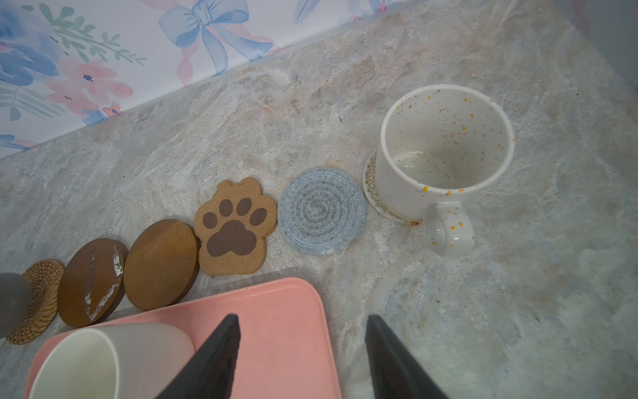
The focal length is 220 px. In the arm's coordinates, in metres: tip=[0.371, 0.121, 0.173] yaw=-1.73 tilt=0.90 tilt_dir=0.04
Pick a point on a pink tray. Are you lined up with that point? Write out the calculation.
Pink tray: pixel (269, 303)
Where the gripper would land if lowered straight down: (335, 311)
Gap right in the image ~ -0.073 m
Gap up in the image ~ 0.008 m
Image right, in the arm's axes = (cos(yaw), sin(yaw)) = (cos(-1.73), sin(-1.73)) = (-0.159, -0.987)
Image up, in the arm's axes = (-sin(yaw), cos(yaw)) = (0.987, -0.159)
Move = gap right * image right + gap up * image up = -0.073 * (-0.159, -0.987) + 0.008 * (0.987, -0.159) = (0.020, 0.071) m
Goal = tip + move = (0.371, 0.121) + (0.020, 0.071) = (0.391, 0.192) m
Distance to move = sqrt(0.020**2 + 0.071**2) = 0.074 m
Lined up (within 0.02 m)? 0.074 >= 0.02, so no
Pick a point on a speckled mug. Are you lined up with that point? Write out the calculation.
Speckled mug: pixel (445, 138)
Where the gripper would land if lowered straight down: (335, 311)
Gap right in the image ~ 0.123 m
Gap up in the image ~ 0.147 m
Image right, in the arm's axes = (cos(yaw), sin(yaw)) = (cos(-1.73), sin(-1.73)) = (-0.159, -0.987)
Image up, in the arm's axes = (-sin(yaw), cos(yaw)) = (0.987, -0.159)
Move = gap right * image right + gap up * image up = 0.123 * (-0.159, -0.987) + 0.147 * (0.987, -0.159) = (0.126, -0.145) m
Goal = tip + move = (0.371, 0.121) + (0.126, -0.145) = (0.497, -0.024) m
Distance to move = sqrt(0.126**2 + (-0.145)**2) = 0.192 m
Lined up (within 0.02 m)? 0.192 >= 0.02, so no
